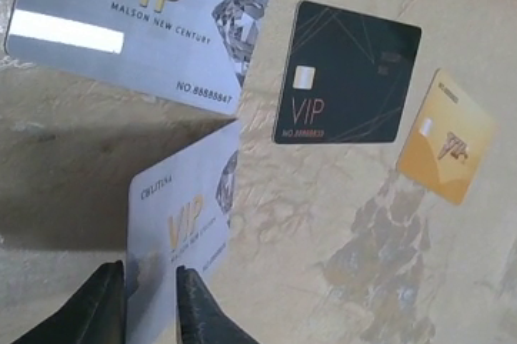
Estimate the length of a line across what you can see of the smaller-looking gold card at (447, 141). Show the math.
True span ≈ 5.4 cm
Opposite edges: (427, 188), (468, 96)
Span in the image = √((468 - 427)² + (188 - 96)²) = 101 px
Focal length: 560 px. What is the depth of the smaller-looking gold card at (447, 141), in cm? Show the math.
Distance from the camera = focal length · true span / span in the image = 560 · 5.4 / 101 = 29.9 cm
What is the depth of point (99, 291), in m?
0.118
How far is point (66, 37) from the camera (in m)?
0.152
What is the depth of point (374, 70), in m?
0.240
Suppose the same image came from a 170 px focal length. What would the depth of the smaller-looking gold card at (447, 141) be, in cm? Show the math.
Distance from the camera = focal length · true span / span in the image = 170 · 5.4 / 101 = 9.1 cm
